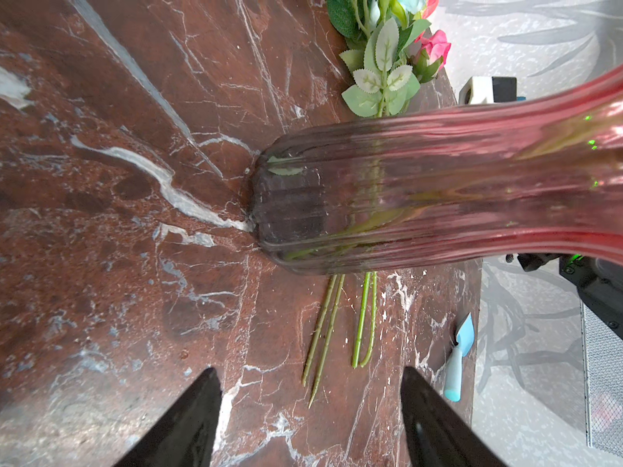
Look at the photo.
Operator: In the camera view, which way is the pink vase at (558, 174) from the stem at (330, 287): left or right?
Robot: right
Operator: Tell me whether the pink vase at (558, 174) needs to go down or up in the image to reach the stem at (330, 287).
Robot: down
